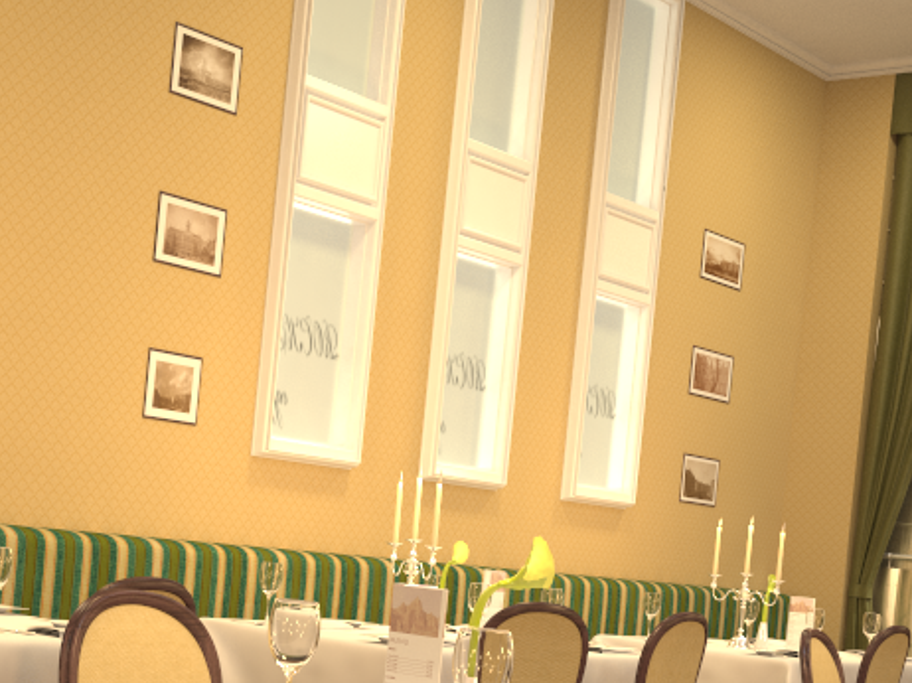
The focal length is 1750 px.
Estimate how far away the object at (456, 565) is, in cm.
673.4
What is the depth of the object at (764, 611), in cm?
879.7
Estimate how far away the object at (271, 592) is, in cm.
644.9
